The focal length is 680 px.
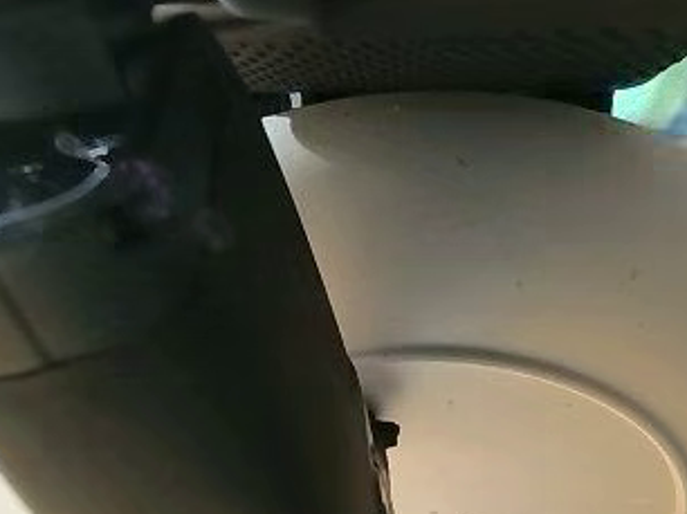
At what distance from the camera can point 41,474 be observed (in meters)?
0.064

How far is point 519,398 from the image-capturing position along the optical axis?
106mm

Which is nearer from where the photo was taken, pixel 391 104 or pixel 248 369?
pixel 248 369

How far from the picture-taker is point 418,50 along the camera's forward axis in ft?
0.262

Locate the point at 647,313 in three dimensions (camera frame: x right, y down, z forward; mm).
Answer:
(47, 8, 101)

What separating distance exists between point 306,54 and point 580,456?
78 mm

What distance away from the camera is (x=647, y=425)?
0.346ft

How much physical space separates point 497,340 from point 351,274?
2.5 cm

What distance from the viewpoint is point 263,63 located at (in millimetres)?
86

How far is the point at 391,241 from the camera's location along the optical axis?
0.349 ft

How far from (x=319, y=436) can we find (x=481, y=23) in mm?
44

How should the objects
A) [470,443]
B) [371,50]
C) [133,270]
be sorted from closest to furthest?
1. [133,270]
2. [371,50]
3. [470,443]

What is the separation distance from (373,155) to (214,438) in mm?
53

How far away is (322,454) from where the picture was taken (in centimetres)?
7.3

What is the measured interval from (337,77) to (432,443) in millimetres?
62

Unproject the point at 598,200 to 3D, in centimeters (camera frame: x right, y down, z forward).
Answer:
(3.9, -0.8, 10.3)

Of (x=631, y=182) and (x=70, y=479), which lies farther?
(x=631, y=182)

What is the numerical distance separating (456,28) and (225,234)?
28mm

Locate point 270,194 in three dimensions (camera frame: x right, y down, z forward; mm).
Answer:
(-7, -5, 64)

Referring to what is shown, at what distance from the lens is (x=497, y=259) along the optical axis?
0.337 feet

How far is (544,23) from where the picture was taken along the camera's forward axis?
6.7cm

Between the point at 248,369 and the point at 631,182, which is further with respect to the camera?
the point at 631,182

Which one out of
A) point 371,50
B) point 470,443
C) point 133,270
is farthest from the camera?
point 470,443
